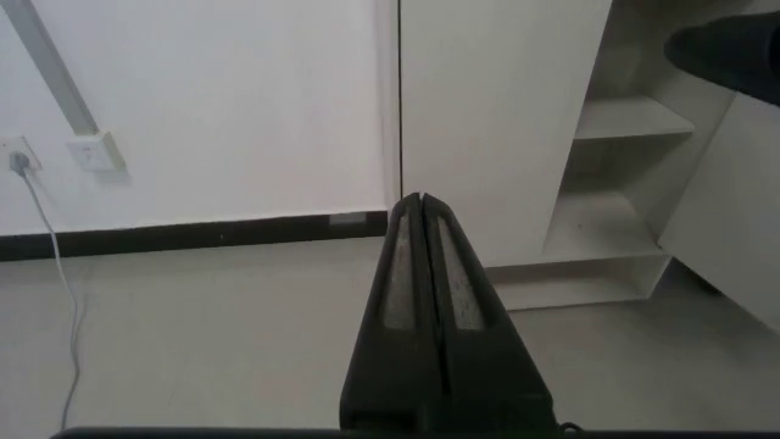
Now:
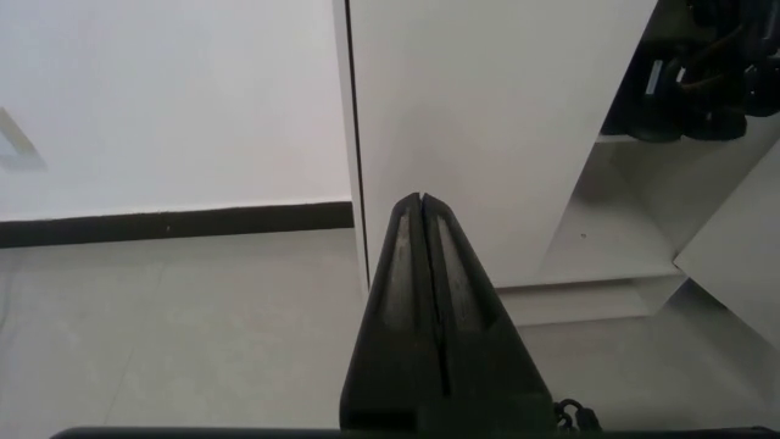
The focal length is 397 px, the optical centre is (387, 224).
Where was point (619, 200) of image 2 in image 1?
[606, 199]
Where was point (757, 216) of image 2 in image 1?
[710, 192]
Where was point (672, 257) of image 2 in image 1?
[654, 239]
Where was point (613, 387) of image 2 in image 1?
[616, 356]
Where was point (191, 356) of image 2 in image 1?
[247, 338]
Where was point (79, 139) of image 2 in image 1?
[162, 157]
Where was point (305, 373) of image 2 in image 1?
[347, 349]
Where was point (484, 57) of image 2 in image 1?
[491, 67]
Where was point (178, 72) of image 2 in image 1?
[249, 101]
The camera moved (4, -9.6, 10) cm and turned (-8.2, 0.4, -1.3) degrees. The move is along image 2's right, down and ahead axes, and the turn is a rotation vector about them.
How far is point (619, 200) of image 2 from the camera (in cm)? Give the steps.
Match in image 1: (606, 199)
Lens distortion: small
Corrected for the turn = (606, 199) rotated by (8.2, -0.4, 1.3) degrees = (608, 146)
Parallax in y = 146 - 200 = -54 px
Pixels from centre = 146 - 224 = -78 px
Depth = (focal length * move down - pixels from centre * move ahead) / parallax = (397 * (-9.6) - (-78) * 10) / (-54) = (-3811.2 - (-780)) / (-54) = -3031.2 / (-54) = 56.1 cm
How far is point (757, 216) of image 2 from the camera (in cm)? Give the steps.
Match in image 1: (710, 192)
Lens distortion: too large to triangulate
Depth ~ 39.3 cm
